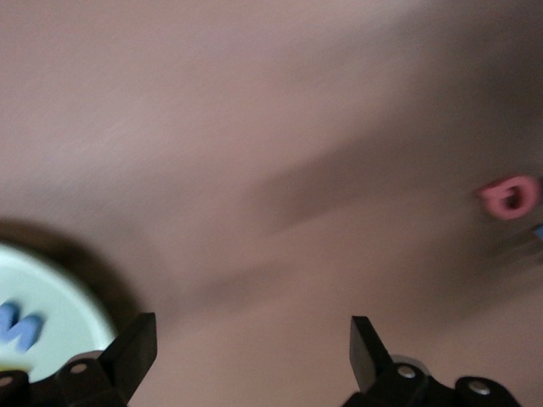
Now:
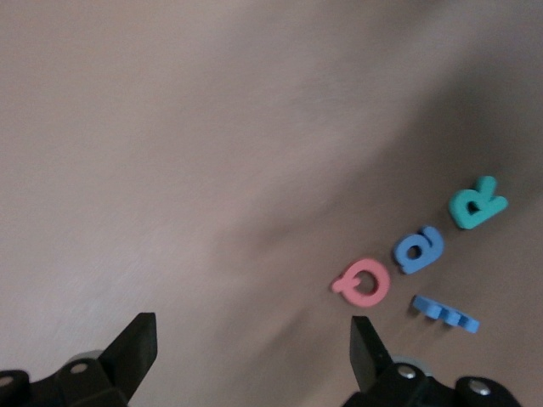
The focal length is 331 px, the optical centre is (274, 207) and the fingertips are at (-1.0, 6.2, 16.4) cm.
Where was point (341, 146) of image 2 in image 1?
out of view
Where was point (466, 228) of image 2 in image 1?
out of view
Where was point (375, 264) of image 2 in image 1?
[530, 183]
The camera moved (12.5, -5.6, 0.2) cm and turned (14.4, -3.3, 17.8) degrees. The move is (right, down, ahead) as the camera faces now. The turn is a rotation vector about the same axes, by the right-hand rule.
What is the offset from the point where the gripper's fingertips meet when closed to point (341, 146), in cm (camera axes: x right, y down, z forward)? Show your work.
Match in image 1: out of view, so can't triangulate
Estimated depth ≈ 22.4 cm
Right of the camera = (x − centre x) × depth / focal length = (341 − 274) × 22.4 / 331 = 4.5 cm
Down from the camera = (y − centre y) × depth / focal length = (146 − 207) × 22.4 / 331 = -4.1 cm
Offset = (right, down, depth) − fingertips = (4.5, -4.1, 22.4) − (-1.0, 6.2, 16.4) = (5.5, -10.3, 6.0) cm
Is that point where the fingertips would close? no
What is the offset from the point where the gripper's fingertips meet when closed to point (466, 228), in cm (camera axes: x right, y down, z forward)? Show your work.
Match in image 1: out of view, so can't triangulate
Estimated depth ≈ 22.4 cm
Right of the camera ≈ 13.2 cm
Down from the camera ≈ 1.4 cm
Offset = (right, down, depth) − fingertips = (13.2, 1.4, 22.4) − (-1.0, 6.2, 16.4) = (14.2, -4.8, 6.0) cm
Is that point where the fingertips would close? no
